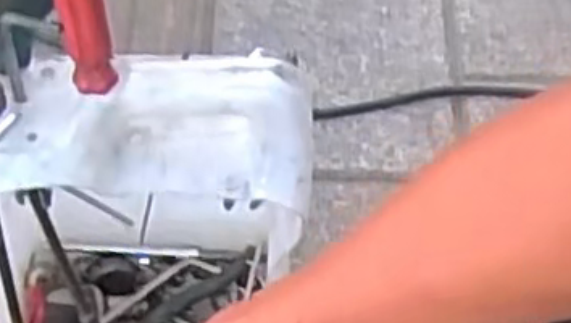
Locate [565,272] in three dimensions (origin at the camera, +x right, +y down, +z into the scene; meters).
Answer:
(0.103, 0.041, 0.379)

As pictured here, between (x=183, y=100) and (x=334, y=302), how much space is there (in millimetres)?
209

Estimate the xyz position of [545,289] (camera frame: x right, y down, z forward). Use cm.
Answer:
(9.8, 4.8, 38.7)

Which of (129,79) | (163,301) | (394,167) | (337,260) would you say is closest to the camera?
(337,260)

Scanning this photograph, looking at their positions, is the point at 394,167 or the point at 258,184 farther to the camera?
the point at 394,167

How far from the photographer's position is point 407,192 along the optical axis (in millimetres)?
397

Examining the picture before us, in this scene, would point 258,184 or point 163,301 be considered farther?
point 163,301

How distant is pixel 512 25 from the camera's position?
3.573 feet

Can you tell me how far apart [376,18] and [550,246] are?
0.72 metres

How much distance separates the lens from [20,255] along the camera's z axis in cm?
85.5

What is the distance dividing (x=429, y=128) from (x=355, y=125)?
72 millimetres

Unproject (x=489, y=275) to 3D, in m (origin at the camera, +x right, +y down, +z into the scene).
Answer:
(0.077, 0.043, 0.386)

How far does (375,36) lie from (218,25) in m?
0.16

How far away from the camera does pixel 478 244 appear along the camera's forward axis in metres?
0.38

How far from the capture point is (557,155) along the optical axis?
1.198 ft

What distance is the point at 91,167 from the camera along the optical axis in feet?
1.93

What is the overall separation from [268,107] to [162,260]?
1.103ft

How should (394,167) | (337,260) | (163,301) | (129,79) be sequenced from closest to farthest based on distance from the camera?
(337,260), (129,79), (163,301), (394,167)

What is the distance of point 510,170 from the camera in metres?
0.37

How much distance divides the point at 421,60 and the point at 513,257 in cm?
68.4

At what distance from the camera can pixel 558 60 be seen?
1057mm

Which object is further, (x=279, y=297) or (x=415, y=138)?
(x=415, y=138)

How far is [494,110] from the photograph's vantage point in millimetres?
1014
